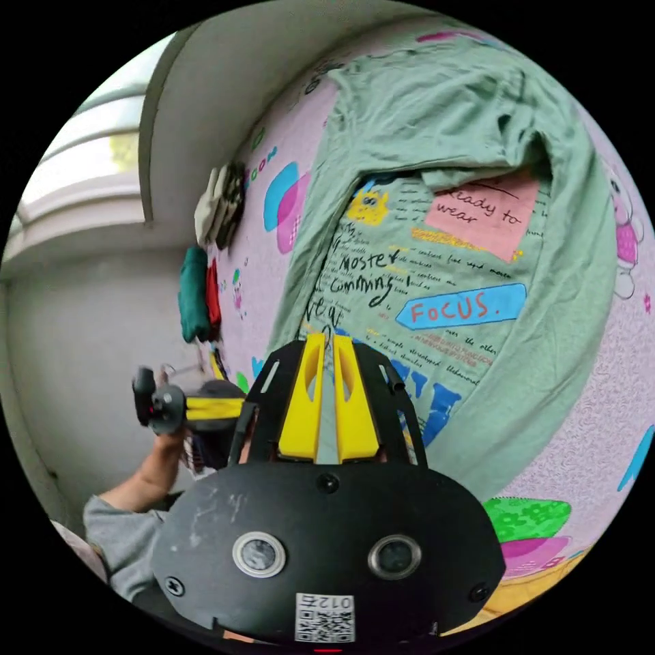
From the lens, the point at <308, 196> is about 9.1in away.
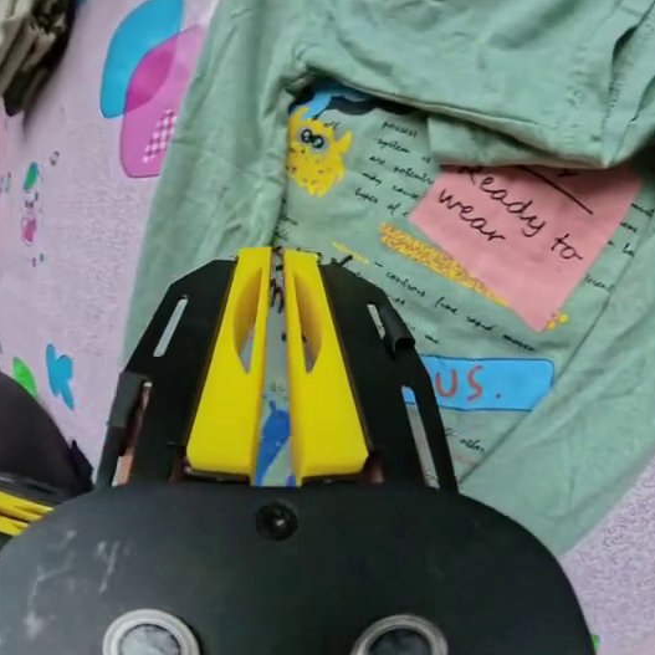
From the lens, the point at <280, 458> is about 9.3in away.
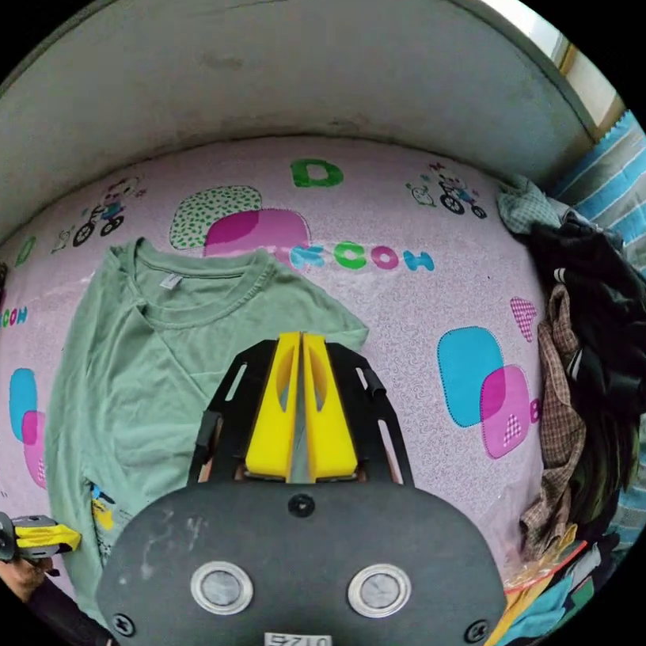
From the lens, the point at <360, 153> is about 15.9in away.
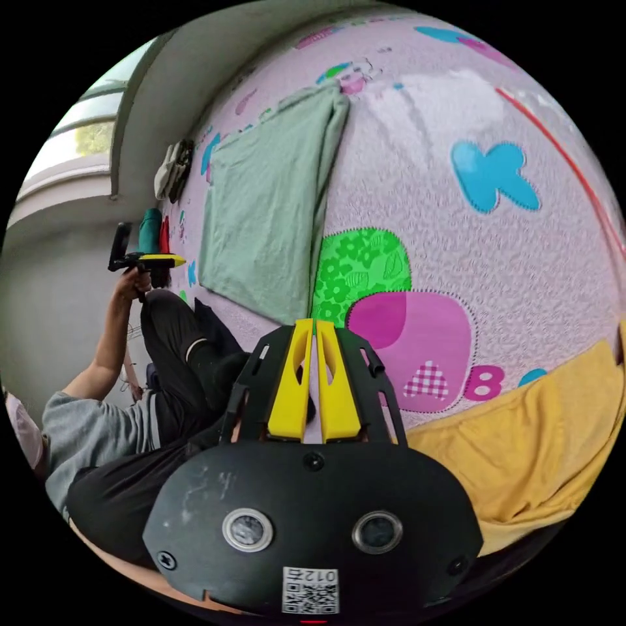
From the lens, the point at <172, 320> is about 17.4in away.
